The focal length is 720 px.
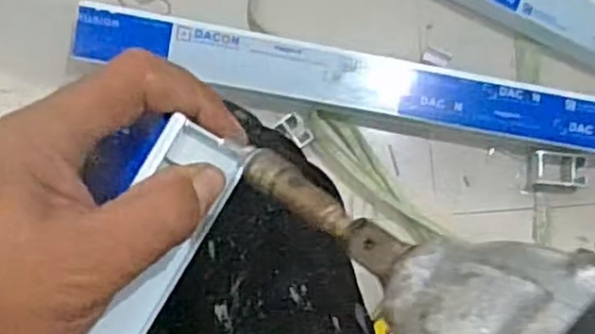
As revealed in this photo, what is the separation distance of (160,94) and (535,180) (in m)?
0.617

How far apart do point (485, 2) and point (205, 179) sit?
0.606 m

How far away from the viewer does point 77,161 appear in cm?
25.5

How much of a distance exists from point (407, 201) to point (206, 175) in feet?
1.754

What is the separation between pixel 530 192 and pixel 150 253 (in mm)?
631

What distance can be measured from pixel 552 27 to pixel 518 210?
0.665ft

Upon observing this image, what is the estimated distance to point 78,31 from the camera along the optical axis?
2.404 ft

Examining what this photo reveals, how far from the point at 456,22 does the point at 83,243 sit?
0.644 meters

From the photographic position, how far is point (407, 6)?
2.629ft

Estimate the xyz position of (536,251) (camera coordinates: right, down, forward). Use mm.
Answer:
(58, 21, 174)

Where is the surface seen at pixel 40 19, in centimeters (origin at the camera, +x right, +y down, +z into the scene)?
(-26.5, -15.0, 75.9)

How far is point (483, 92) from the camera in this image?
0.773 m

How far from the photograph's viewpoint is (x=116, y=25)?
28.78 inches

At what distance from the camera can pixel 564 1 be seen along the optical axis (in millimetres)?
801

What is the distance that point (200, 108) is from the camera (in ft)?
0.893

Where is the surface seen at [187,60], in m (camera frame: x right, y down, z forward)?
(-0.111, -0.106, 0.739)

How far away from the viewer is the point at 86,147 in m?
0.257

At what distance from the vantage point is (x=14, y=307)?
22.9 cm
